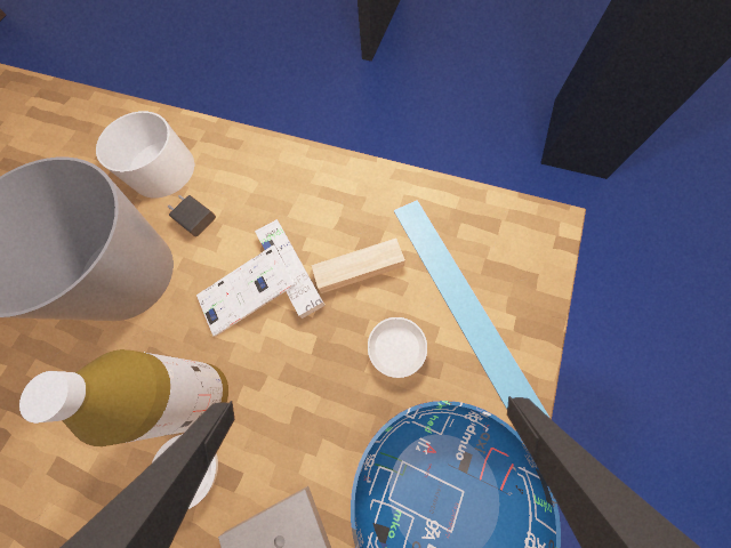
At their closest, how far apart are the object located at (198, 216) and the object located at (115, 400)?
0.163 m.
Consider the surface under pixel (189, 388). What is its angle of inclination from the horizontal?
90°.
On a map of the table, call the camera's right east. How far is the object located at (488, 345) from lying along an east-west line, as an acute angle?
65°.
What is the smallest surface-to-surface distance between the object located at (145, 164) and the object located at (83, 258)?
0.039 m.
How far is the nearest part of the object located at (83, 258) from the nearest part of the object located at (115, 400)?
0.071 m.
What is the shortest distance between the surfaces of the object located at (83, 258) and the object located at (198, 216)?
0.025 m.
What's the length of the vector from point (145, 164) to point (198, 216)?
0.083 m.
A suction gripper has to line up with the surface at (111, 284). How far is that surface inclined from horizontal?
80°.
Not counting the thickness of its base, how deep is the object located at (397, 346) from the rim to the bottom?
0.014 m.
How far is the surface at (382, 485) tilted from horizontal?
34°.
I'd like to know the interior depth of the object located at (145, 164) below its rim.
0.052 m.
